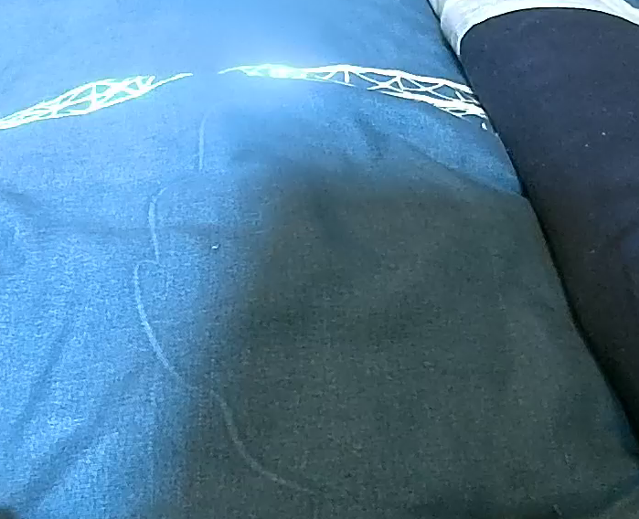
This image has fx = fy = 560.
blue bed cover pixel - (66, 278)
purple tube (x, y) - not visible
